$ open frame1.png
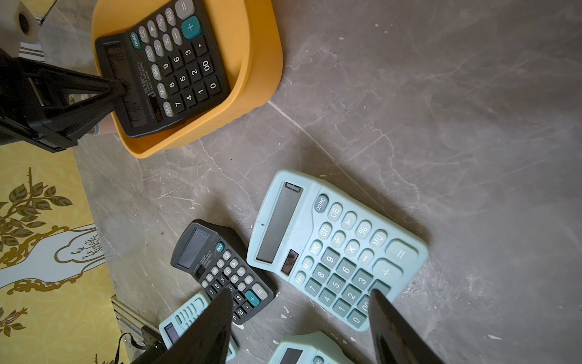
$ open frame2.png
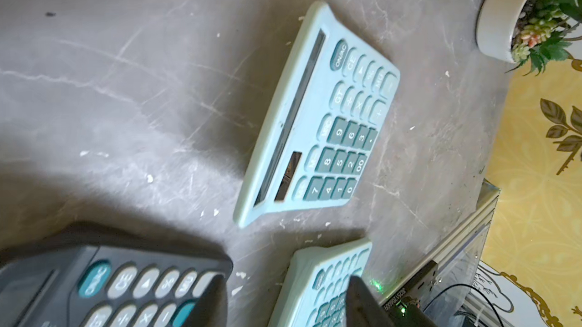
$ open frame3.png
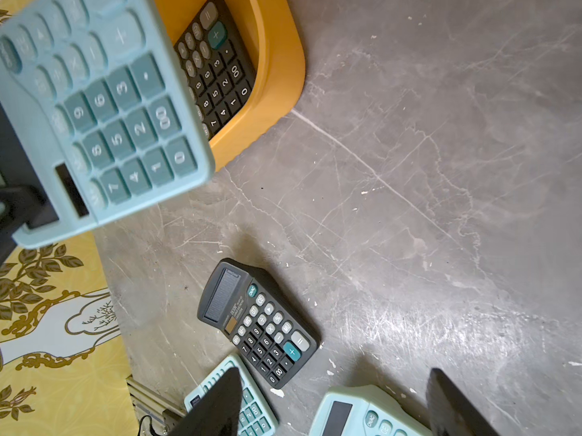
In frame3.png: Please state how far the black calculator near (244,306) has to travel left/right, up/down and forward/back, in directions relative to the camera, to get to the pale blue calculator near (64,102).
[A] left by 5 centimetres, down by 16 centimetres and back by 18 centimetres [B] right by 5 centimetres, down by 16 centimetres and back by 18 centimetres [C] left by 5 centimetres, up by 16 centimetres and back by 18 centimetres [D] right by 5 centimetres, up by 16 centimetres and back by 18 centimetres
C
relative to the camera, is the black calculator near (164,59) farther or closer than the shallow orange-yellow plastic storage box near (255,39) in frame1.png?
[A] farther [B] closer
A
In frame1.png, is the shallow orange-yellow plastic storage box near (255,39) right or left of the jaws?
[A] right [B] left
B
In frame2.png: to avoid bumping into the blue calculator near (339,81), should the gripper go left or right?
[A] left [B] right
A
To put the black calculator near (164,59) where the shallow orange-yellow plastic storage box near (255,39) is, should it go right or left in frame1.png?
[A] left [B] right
B
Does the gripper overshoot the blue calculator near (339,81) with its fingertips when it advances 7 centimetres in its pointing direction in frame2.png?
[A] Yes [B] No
B
